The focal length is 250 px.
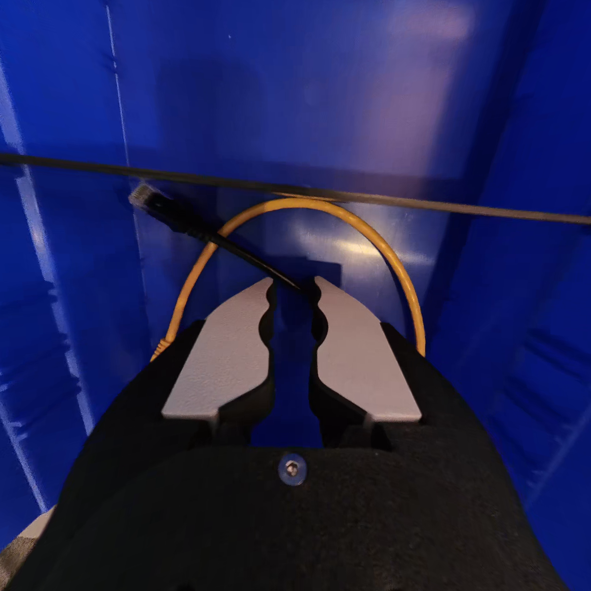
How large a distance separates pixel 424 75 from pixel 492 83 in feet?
0.10

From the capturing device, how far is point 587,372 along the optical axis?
8.3 cm

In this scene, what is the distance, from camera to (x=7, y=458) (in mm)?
91

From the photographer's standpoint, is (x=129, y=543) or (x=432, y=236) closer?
(x=129, y=543)

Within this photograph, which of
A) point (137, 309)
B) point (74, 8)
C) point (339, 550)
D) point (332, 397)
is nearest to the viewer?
point (339, 550)

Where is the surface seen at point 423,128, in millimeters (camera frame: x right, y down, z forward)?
(62, -80, 119)

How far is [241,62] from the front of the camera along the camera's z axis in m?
0.11

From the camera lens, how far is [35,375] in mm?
96

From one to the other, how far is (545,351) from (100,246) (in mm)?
194

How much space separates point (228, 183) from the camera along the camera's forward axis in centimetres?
8.1

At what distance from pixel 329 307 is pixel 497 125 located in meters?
0.12

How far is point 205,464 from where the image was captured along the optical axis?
0.05 meters

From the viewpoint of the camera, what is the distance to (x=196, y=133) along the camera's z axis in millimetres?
122

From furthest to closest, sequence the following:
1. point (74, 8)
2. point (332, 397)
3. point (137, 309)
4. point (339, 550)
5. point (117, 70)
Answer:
1. point (137, 309)
2. point (117, 70)
3. point (74, 8)
4. point (332, 397)
5. point (339, 550)

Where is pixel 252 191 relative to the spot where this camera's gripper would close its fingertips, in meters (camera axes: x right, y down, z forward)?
(-0.022, -0.047, -0.014)

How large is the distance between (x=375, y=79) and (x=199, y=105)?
3.26 inches

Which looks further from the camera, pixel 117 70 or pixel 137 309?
pixel 137 309

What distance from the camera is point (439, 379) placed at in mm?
73

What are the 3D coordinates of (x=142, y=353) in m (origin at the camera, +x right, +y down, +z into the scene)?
(-0.097, 0.037, 0.158)

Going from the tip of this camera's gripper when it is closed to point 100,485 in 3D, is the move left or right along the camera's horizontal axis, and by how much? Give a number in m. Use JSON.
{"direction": "left", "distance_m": 0.038}

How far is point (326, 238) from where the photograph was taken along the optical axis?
139 mm

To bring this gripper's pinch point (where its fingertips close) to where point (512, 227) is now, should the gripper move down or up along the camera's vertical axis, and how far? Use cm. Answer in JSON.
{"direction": "up", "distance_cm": 2.2}

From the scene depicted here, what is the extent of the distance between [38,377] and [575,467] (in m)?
0.20

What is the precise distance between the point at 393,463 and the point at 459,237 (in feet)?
0.42

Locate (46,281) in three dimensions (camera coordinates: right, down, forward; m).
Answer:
(-0.097, -0.006, 0.096)

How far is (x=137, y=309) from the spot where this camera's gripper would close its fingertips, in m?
0.10
